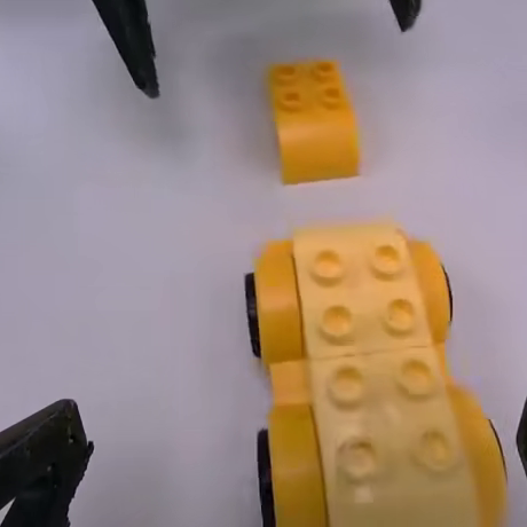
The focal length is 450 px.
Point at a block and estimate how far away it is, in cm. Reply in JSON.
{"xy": [315, 122], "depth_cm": 17.5}
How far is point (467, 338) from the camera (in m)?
0.155
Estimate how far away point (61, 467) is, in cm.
8.7
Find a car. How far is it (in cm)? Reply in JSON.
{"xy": [372, 370], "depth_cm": 10.8}
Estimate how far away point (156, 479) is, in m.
0.131
